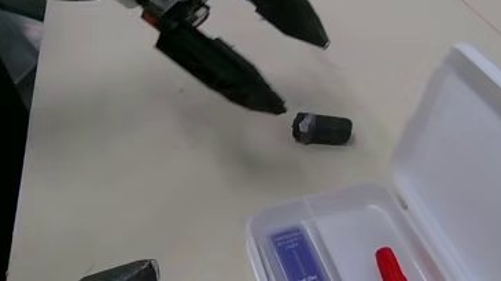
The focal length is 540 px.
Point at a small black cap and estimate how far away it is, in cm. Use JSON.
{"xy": [312, 129], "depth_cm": 35.8}
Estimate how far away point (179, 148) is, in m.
0.37
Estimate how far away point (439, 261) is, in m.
0.28
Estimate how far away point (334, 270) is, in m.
0.29
